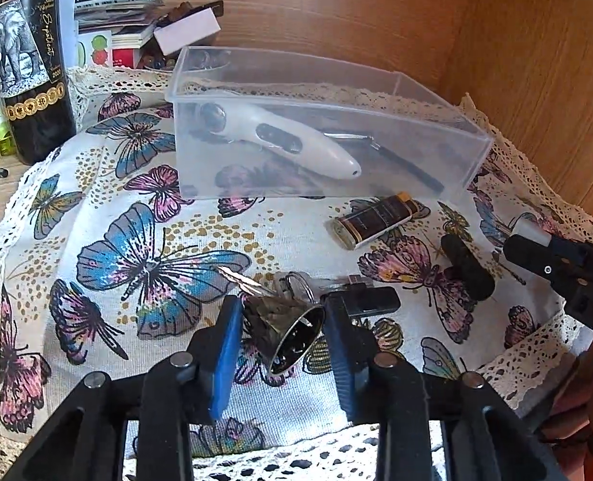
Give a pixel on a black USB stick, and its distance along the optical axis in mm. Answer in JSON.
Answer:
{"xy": [368, 299], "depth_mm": 153}

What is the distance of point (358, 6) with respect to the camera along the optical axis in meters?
0.337

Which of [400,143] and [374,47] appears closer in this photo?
[400,143]

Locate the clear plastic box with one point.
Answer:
(471, 158)

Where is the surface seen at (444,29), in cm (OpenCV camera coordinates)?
(27.6, -37.8, 38.5)

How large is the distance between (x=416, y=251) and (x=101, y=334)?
0.654 feet

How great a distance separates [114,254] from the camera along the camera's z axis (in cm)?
14.3

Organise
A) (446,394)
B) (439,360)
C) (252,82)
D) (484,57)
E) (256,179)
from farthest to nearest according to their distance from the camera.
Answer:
1. (484,57)
2. (252,82)
3. (256,179)
4. (439,360)
5. (446,394)

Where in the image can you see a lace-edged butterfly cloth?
[43, 255]

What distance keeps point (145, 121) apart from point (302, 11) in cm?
28.0

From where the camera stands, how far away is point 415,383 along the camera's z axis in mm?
66

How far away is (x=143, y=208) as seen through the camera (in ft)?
0.561

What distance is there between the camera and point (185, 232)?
0.165 meters

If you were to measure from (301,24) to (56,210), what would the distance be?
0.390m

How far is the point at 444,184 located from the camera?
0.784 ft

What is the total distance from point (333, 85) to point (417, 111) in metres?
0.107

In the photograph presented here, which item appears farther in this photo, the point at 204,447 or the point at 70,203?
the point at 70,203

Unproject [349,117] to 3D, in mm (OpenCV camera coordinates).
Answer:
(32, -73, 164)

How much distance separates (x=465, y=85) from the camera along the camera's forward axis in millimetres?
418

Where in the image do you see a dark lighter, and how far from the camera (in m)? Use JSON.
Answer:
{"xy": [374, 219], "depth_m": 0.196}

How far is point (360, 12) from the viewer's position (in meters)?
0.345

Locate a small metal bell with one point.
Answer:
(289,332)
